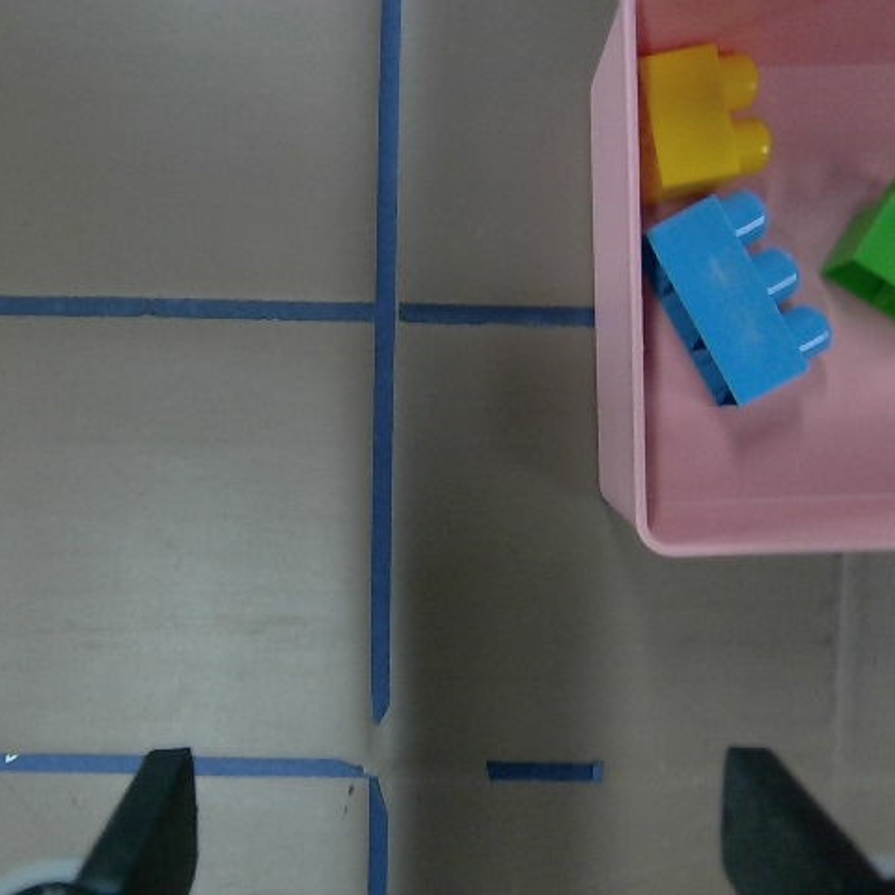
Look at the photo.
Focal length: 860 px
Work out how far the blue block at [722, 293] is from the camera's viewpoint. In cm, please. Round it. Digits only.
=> 41
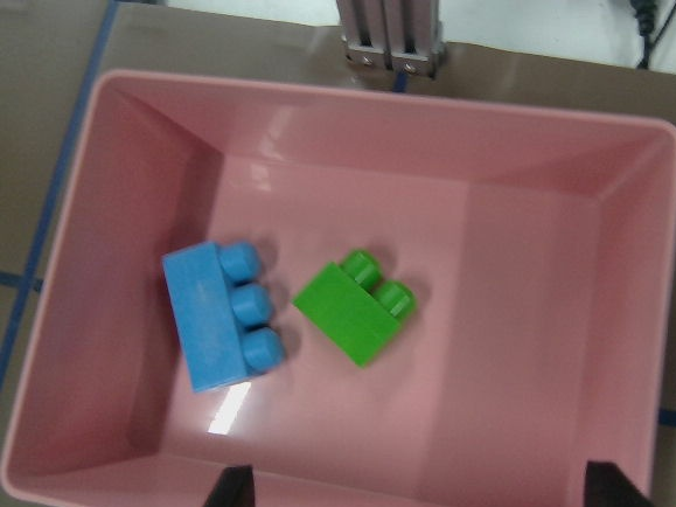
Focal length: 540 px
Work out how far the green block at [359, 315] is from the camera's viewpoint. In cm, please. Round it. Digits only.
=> 35
